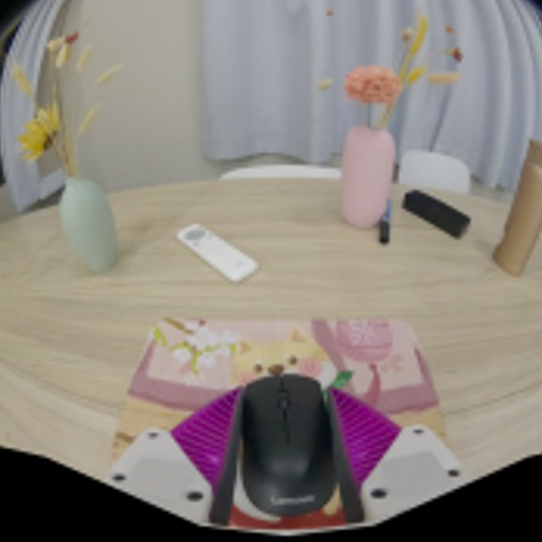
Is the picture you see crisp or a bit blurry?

The picture is a bit blurry, with fine details looking soft.

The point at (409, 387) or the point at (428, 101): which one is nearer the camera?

the point at (409, 387)

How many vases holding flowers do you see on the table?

There are two vases holding flowers.

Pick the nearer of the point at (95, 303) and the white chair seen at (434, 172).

The point at (95, 303) sits closer.

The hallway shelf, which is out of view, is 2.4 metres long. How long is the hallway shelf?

The hallway shelf is 2.4 metres long.

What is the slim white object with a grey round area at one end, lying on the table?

It looks like a white remote control.

